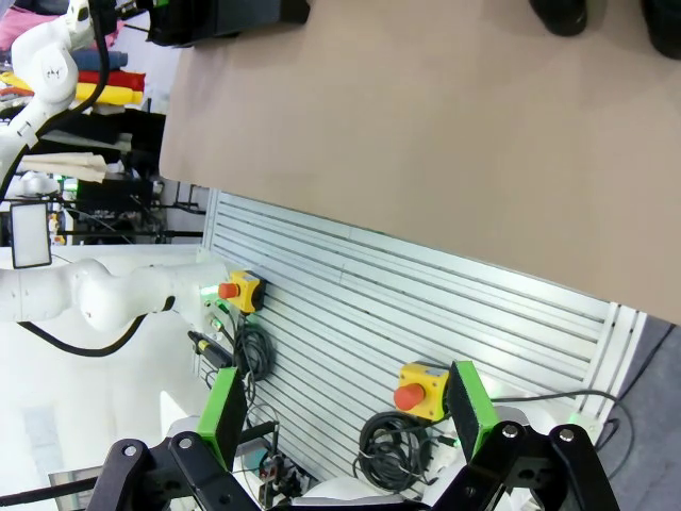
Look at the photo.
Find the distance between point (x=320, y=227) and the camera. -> 783 millimeters.
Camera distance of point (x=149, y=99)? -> 2843 millimeters.
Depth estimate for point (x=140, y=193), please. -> 2820 millimeters.
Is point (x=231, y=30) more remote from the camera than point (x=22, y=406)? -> No.
